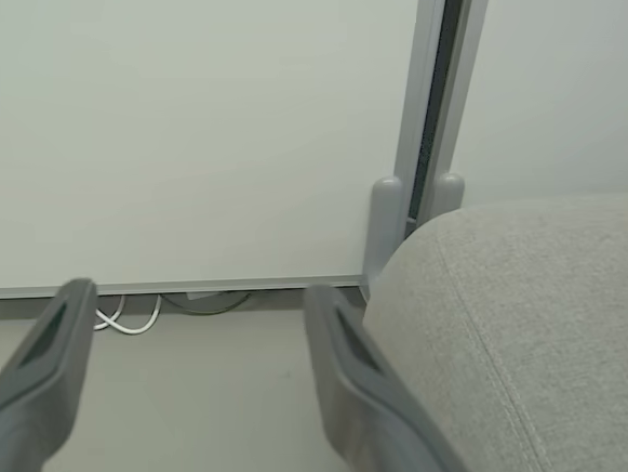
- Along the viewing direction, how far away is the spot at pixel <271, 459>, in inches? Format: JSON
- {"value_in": 25.1}
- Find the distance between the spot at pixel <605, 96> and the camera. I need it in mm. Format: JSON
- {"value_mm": 731}
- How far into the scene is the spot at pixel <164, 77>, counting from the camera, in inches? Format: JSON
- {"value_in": 24.8}
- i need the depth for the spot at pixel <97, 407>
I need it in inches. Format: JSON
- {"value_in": 26.4}
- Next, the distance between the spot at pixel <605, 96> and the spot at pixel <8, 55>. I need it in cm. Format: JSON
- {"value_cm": 72.9}
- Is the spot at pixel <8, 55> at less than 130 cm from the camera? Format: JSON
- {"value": true}
